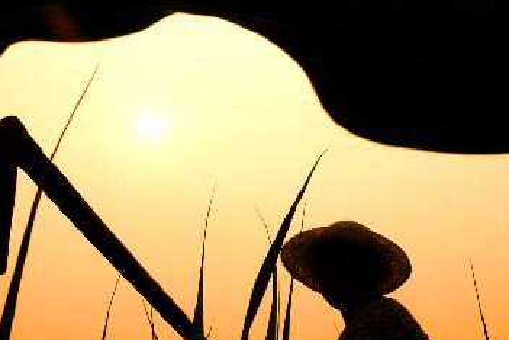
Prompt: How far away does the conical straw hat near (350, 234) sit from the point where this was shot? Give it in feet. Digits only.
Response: 8.5

